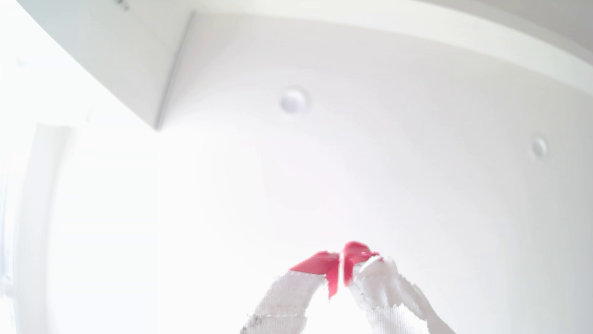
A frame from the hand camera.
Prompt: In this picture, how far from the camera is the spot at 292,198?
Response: 81.2 cm

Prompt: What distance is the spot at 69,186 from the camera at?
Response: 83.2 cm

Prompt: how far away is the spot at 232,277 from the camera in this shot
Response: 77.4 cm

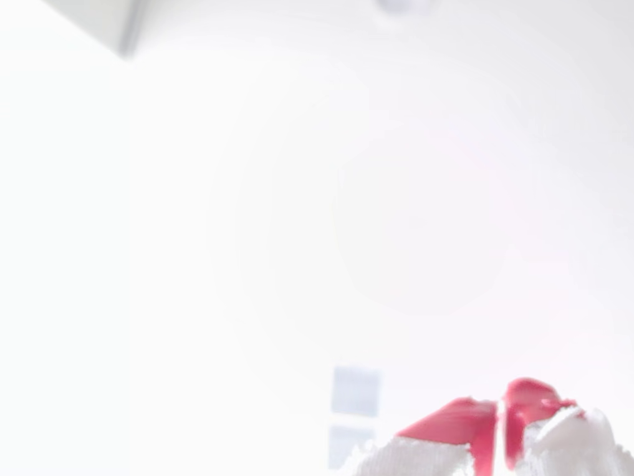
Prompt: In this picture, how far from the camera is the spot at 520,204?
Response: 77.4 cm

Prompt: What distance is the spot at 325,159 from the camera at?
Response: 80.6 cm

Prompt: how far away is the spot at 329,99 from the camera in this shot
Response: 81.2 cm

